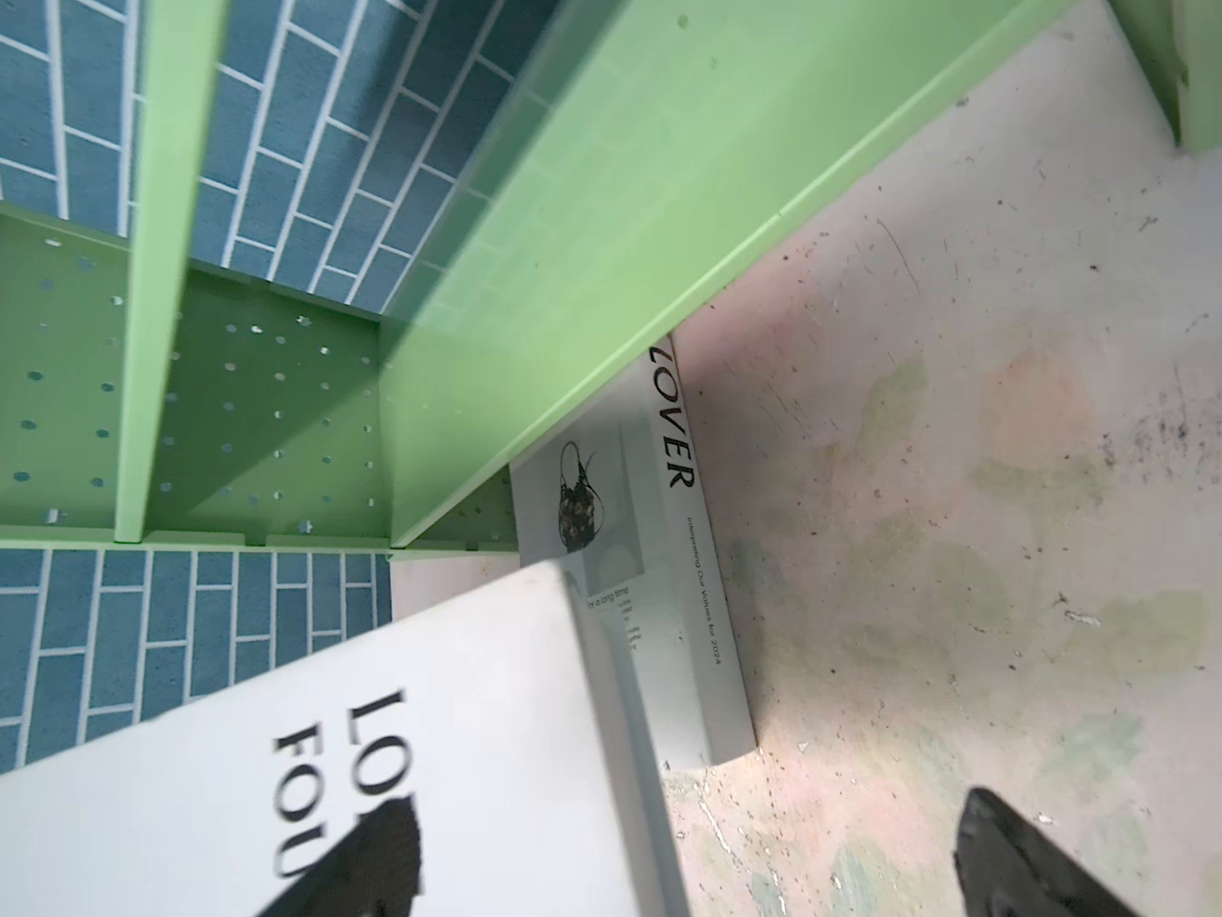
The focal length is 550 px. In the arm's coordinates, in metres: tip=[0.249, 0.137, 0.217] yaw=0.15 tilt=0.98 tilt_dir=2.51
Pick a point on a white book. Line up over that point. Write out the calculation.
White book: at (607, 481)
Going straight down, the gripper lands at: (1025, 688)
Error right in the image ≈ -0.226 m
Error up in the image ≈ 0.111 m
Image right, in the arm's axes = (cos(yaw), sin(yaw)) = (cos(0.15), sin(0.15)) = (0.989, 0.149)
Image up, in the arm's axes = (-sin(yaw), cos(yaw)) = (-0.149, 0.989)
Move = error right · image right + error up · image up = -0.226 · (0.989, 0.149) + 0.111 · (-0.149, 0.989) = (-0.240, 0.076) m
Goal = tip + move = (0.249, 0.137) + (-0.240, 0.076) = (0.009, 0.213) m
Length of the move = √((-0.240)² + 0.076²) = 0.252 m
Lined up before the move (within 0.02 m)? 0.252 ≥ 0.02, so no
